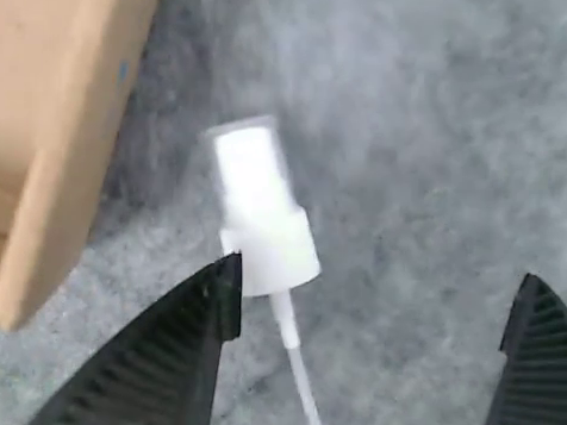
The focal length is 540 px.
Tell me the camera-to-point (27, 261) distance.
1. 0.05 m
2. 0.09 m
2.
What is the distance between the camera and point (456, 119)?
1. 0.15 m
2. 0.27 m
1.
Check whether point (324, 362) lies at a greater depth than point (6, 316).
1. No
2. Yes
2.
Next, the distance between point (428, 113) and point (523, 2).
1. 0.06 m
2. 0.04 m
2.
